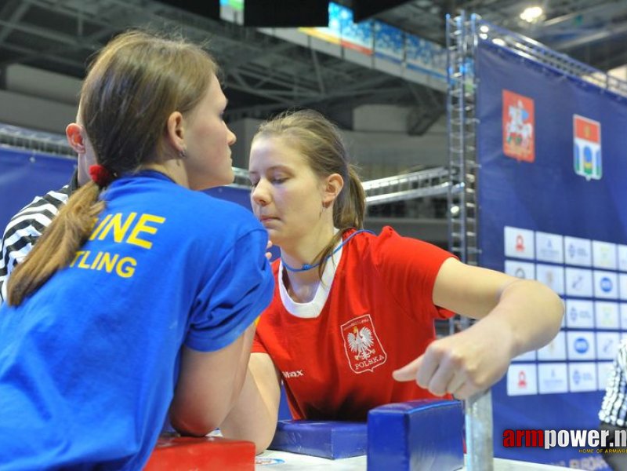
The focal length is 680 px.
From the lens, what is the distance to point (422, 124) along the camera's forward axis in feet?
39.0

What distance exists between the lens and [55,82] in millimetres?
9414

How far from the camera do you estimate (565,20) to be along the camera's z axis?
7689 millimetres

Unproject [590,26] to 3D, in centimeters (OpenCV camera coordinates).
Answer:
(319, -241, 785)

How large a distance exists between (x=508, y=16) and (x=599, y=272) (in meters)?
5.28

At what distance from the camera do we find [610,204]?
3.65 m

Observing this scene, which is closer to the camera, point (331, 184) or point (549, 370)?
point (331, 184)

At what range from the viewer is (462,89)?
9.72 feet

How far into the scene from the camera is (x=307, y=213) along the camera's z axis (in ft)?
4.59

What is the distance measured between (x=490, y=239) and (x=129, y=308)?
247 centimetres

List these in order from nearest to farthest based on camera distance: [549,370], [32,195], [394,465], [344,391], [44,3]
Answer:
1. [394,465]
2. [344,391]
3. [32,195]
4. [549,370]
5. [44,3]

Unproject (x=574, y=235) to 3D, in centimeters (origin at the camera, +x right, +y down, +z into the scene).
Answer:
(131, 0, 341)

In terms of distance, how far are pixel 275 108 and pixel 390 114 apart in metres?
2.04

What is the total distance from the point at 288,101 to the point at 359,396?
390 inches

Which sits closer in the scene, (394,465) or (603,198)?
(394,465)

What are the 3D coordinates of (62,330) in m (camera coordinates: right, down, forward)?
(-0.23, 0.09, 0.63)

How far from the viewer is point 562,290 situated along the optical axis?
329cm

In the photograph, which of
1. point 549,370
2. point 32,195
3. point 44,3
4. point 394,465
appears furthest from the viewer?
point 44,3

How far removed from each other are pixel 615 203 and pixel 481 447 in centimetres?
352

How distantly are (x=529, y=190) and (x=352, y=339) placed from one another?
2125mm

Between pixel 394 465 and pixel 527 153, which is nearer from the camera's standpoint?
pixel 394 465

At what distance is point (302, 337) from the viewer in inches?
53.4

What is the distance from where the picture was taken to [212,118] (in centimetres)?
83
